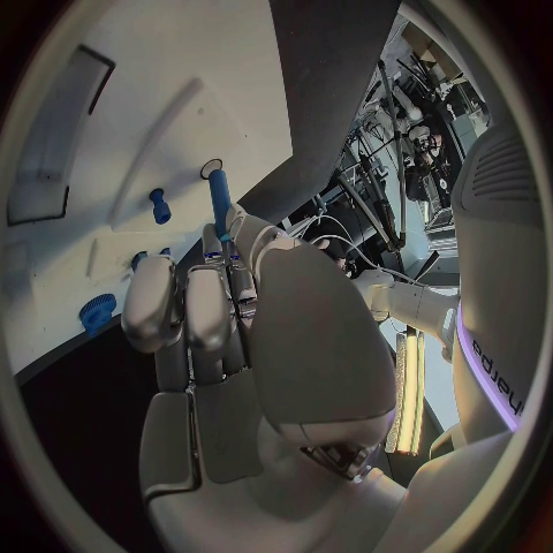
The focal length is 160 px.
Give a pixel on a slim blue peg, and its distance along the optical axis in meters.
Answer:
(219, 202), 0.116 meters

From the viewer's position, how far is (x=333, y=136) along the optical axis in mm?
215

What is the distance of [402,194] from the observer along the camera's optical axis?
445 mm

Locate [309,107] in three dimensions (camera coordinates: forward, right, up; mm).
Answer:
(130, 40, 149)

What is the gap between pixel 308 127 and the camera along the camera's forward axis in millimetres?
163

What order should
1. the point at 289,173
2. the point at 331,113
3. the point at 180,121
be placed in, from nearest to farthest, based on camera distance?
1. the point at 180,121
2. the point at 331,113
3. the point at 289,173

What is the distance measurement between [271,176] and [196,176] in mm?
146

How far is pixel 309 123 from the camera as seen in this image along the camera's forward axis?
15.7 centimetres

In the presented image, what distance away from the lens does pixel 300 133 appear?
166 millimetres

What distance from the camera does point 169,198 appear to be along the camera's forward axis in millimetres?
114

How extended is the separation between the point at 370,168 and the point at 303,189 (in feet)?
1.181

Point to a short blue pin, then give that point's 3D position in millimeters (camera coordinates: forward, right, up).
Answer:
(160, 206), at (93, -83, 41)

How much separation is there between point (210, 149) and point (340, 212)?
151.8 cm

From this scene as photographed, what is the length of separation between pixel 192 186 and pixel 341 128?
0.798ft

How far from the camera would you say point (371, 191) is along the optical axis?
0.599 m

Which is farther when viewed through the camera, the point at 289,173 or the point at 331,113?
the point at 289,173

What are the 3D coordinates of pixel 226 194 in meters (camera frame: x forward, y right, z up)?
(0.118, -0.038, 0.054)

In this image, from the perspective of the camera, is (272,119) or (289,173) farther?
(289,173)

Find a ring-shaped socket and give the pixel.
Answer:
(211, 169)

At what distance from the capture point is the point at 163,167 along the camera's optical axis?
0.271 ft
